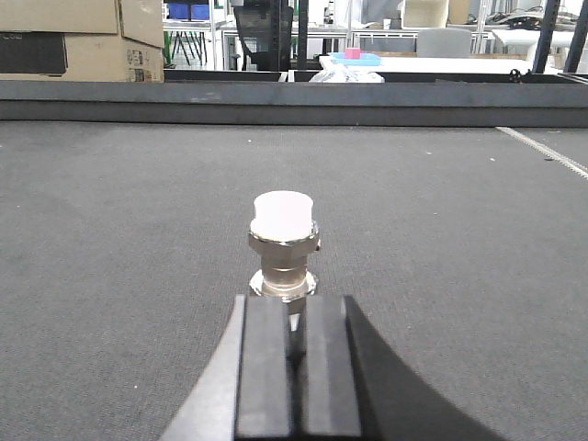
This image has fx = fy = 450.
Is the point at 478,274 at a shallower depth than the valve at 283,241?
Nope.
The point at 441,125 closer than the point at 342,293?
Nope.
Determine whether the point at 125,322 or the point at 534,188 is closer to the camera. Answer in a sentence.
That would be the point at 125,322.
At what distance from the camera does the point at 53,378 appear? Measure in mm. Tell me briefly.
About 299 millimeters.
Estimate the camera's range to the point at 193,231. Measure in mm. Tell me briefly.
About 487 millimeters from the camera.
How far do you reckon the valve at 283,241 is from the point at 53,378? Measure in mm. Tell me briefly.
~176 millimeters
